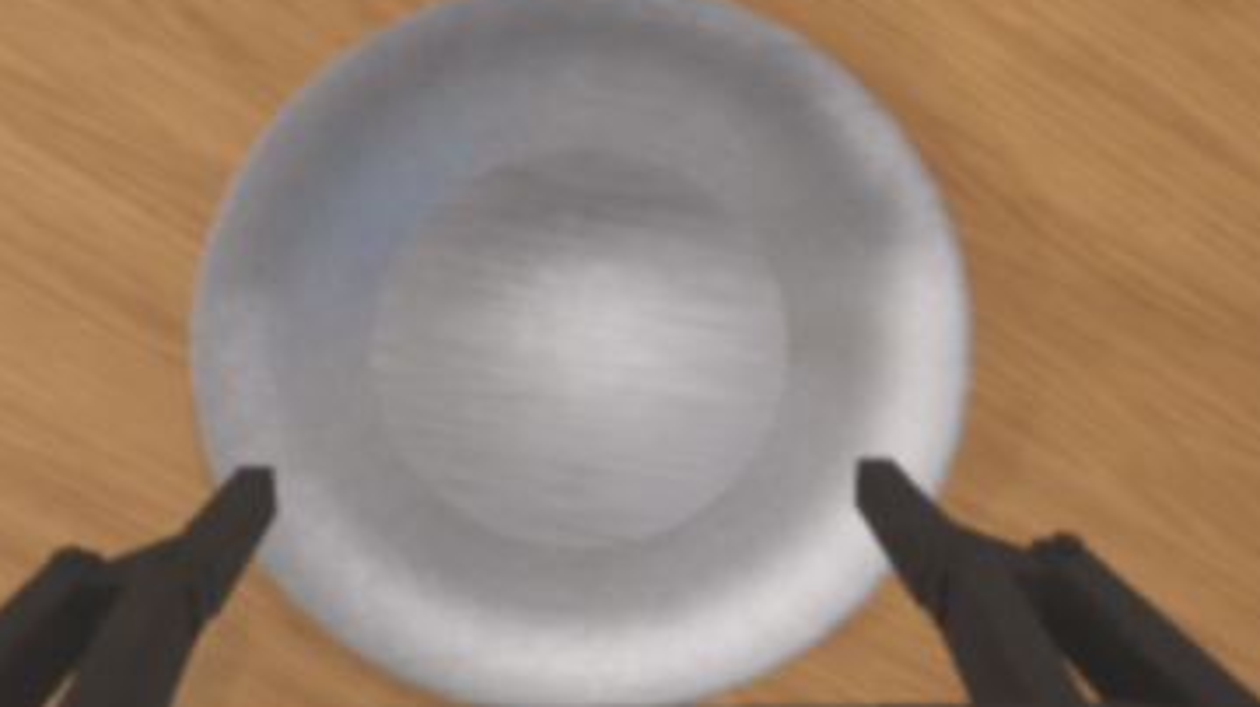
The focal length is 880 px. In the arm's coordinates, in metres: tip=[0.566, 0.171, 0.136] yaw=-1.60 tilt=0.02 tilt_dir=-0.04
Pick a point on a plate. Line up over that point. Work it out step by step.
Plate: at (579, 341)
Spot straight below the gripper: (562, 345)
Offset right in the image: about 0.005 m
Offset up in the image: about 0.001 m
Image right, in the arm's axes = (cos(yaw), sin(yaw)) = (cos(-1.60), sin(-1.60)) = (-0.029, -1.000)
Image up, in the arm's axes = (-sin(yaw), cos(yaw)) = (1.000, -0.029)
Move = offset right * image right + offset up * image up = 0.005 * (-0.029, -1.000) + 0.001 * (1.000, -0.029) = (0.001, -0.005) m
Goal = tip + move = (0.566, 0.171) + (0.001, -0.005) = (0.567, 0.166) m
Distance to move = sqrt(0.001^2 + (-0.005)^2) = 0.005 m
Lined up before moving (within 0.02 m)? 0.005 < 0.02, so yes
